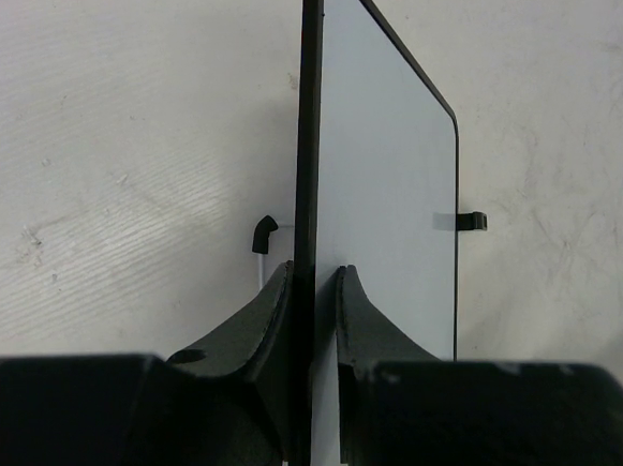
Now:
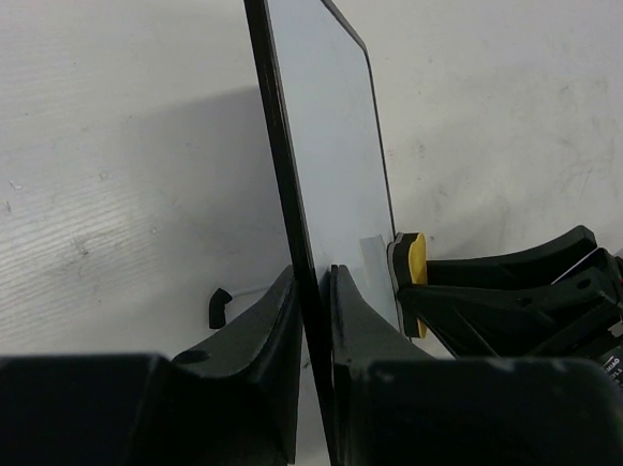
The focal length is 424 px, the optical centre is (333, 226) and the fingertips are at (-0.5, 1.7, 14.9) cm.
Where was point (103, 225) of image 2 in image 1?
[52, 213]
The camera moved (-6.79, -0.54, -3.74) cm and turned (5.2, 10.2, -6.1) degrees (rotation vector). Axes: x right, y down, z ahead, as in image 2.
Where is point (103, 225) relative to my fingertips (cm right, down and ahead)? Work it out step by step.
In image 1: (52, 213)
Lens distortion: small
With the camera's turn undone = (52, 213) rotated by (-5.2, -10.2, 6.1) degrees = (-70, 214)
Parallax in x = -70 - 103 = -173 px
Pixels from centre = -70 - 333 = -403 px
Depth = (focal length × move right - pixels from centre × move ahead) / parallax = (424 × (-6.79) - (-403) × (-3.74)) / (-173) = (-2878.96 - 1507.22) / (-173) = -4386.18 / (-173) = 25.4 cm
Right of the camera ≈ -14.0 cm
Down from the camera ≈ -0.1 cm
From the fingertips = (right, down, depth) - fingertips = (-14.0, -0.1, 25.4) - (-0.5, 1.7, 14.9) = (-13.5, -1.8, 10.5) cm
Between the fingers? no
